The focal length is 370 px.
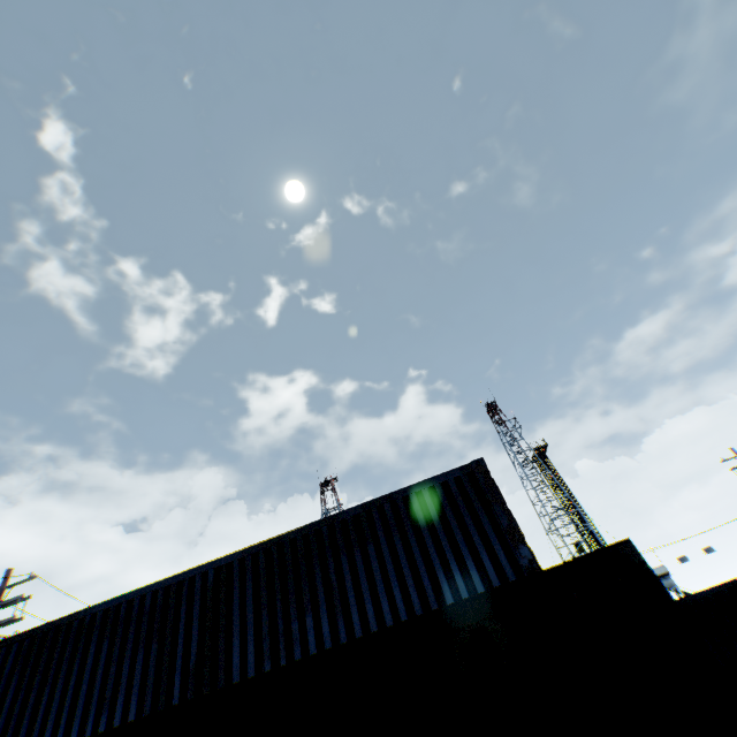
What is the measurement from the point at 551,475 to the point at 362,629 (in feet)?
171

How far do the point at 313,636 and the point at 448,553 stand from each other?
293cm

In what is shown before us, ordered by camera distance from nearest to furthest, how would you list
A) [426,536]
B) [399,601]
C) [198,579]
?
1. [399,601]
2. [426,536]
3. [198,579]

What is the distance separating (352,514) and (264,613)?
2.52m

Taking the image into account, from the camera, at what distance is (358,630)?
6.71 meters

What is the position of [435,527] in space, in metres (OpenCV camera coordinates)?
(1.37, 3.24, 7.48)

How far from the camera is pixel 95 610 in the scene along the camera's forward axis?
8273mm

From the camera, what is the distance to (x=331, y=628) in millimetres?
6871

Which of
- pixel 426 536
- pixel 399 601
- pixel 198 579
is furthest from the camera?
pixel 198 579

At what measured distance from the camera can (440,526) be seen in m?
7.46

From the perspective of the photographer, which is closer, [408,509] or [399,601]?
[399,601]

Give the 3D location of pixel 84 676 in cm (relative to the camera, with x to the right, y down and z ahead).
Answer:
(-576, 625, 747)

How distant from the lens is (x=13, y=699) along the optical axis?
757cm

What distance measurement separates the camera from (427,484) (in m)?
8.07

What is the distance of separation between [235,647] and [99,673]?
300 cm

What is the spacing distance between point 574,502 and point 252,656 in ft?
169

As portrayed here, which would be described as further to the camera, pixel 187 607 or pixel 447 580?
pixel 187 607

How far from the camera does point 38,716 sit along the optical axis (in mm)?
7227

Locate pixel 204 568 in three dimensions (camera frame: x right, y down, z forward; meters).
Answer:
(-3.66, 4.46, 8.22)

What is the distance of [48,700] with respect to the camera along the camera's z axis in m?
7.38

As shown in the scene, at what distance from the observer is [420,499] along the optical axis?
7945 millimetres

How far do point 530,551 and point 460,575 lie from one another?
53.5 inches

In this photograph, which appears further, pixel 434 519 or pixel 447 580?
pixel 434 519
